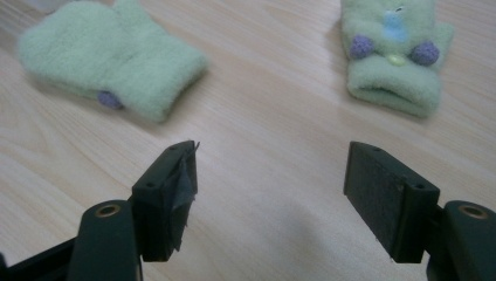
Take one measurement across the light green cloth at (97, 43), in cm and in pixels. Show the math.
Actual span ≈ 11.3 cm
Opposite edges: (40, 24), (197, 78)
Apparent span = √((197 - 40)² + (78 - 24)²) = 166 px
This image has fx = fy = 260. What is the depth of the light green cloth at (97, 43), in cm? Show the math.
Distance = focal length · actual span / apparent span = 260 · 11.3 / 166 = 17.7 cm
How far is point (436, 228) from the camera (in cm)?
6.4
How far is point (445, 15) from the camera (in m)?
0.220
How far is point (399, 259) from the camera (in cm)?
7.0
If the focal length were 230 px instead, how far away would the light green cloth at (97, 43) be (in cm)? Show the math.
Distance = focal length · actual span / apparent span = 230 · 11.3 / 166 = 15.7 cm
